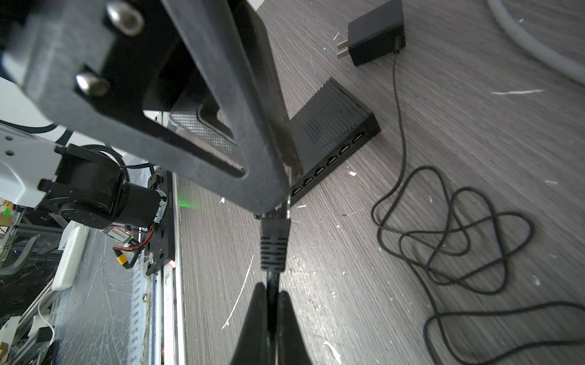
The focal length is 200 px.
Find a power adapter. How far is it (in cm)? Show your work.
Pixel: (376, 31)
Endpoints: (338, 47), (403, 21)
Apparent size = sqrt((403 - 338)**2 + (47 - 21)**2) = 70 px
True size ~ 6.7 cm
Distance from the camera = focal length * true size / apparent size = 200 * 6.7 / 70 = 19.1 cm
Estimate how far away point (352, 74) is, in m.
0.22
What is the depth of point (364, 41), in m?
0.20
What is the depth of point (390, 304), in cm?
14.3
